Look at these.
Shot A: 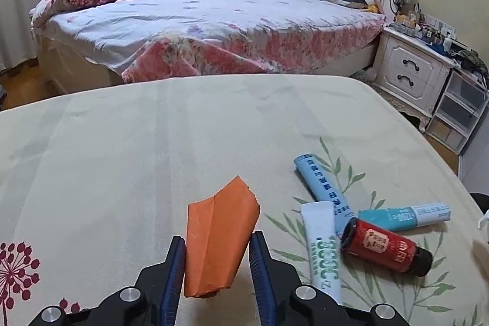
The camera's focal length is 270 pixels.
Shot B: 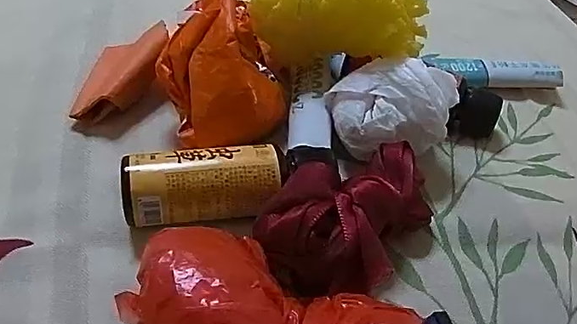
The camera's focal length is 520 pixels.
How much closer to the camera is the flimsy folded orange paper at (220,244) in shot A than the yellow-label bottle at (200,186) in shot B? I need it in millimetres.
46mm
